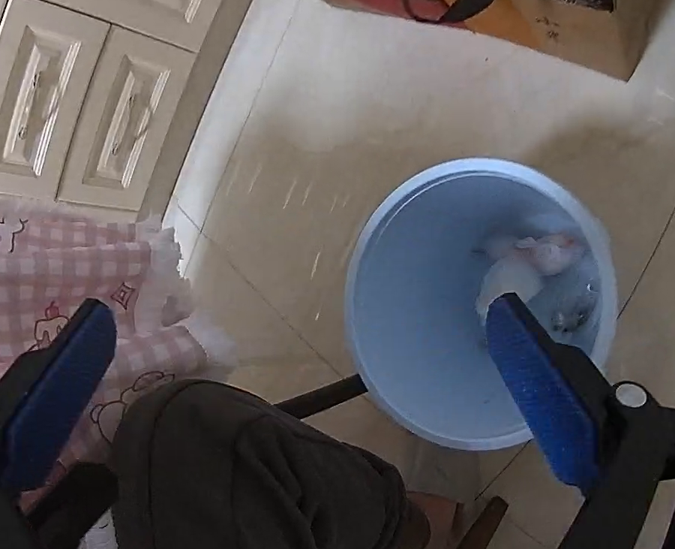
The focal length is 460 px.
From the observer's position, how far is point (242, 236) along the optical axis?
37.81 inches

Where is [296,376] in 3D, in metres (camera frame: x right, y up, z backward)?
(-0.075, -0.197, -0.872)

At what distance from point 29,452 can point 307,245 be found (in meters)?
0.787

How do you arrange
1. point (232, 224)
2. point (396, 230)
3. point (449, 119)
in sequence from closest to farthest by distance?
point (396, 230) → point (449, 119) → point (232, 224)

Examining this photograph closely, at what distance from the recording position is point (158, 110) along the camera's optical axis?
92.5 centimetres

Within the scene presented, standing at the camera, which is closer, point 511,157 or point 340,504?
point 340,504

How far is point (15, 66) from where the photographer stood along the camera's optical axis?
2.117 ft

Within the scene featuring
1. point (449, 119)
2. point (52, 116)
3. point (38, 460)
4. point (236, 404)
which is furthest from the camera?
point (52, 116)

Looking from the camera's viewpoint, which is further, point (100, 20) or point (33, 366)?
point (100, 20)

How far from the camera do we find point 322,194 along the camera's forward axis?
82.4cm

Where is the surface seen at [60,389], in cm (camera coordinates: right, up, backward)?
(-5.7, -2.7, -8.3)

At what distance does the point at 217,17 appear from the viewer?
88.2 centimetres

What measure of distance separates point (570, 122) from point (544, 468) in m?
0.485

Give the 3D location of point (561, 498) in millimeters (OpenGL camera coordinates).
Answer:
(324, -344, -565)

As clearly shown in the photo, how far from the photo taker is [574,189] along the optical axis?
55.7 centimetres

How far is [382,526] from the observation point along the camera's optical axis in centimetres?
39.4

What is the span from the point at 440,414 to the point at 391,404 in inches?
1.86

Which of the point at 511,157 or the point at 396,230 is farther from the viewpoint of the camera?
the point at 511,157

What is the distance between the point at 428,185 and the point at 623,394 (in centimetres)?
34.3

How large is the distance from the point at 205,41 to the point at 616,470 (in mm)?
1054

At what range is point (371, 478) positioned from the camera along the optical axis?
392 millimetres

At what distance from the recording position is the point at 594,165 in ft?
1.755

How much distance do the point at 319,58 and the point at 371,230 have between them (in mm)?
536
